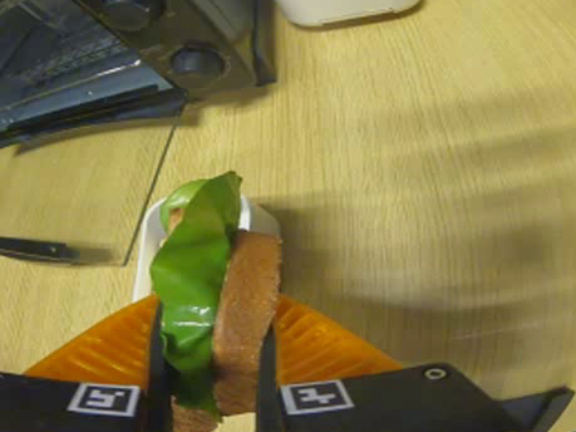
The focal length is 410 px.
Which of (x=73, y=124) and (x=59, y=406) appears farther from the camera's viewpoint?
(x=73, y=124)

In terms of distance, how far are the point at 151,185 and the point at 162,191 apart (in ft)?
0.05

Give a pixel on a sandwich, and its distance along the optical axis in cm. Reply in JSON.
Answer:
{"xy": [220, 289], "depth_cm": 11.8}

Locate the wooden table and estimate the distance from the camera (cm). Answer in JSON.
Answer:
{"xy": [502, 163], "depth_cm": 23.0}

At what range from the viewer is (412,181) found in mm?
248

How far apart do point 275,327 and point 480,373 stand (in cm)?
15.0

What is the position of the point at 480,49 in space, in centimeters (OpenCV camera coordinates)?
(15.0, -13.2, 26.0)

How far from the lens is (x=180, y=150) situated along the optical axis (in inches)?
12.62

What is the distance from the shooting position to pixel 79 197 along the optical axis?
1.119 feet

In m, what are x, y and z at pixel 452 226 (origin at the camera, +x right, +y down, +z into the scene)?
(0.098, 0.010, 0.231)

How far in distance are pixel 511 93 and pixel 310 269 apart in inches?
7.49

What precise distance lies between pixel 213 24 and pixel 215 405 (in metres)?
0.23

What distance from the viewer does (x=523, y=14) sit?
25.4 cm

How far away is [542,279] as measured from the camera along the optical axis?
200mm

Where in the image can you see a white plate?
[153, 239]

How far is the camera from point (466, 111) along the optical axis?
25.0 cm

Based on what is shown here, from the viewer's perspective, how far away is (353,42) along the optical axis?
30.2cm

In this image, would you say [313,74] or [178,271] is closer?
[178,271]

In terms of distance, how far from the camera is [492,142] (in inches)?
9.34

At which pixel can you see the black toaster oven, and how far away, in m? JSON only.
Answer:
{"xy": [99, 18], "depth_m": 0.206}

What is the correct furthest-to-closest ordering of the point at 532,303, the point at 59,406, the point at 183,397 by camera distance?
the point at 532,303 > the point at 183,397 > the point at 59,406
